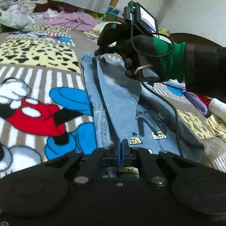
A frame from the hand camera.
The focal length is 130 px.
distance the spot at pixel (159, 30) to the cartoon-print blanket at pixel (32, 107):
172.1 cm
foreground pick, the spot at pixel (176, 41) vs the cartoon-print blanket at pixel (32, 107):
the cartoon-print blanket at pixel (32, 107)
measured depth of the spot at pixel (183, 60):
19.5 cm
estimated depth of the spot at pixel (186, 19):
113.9 cm
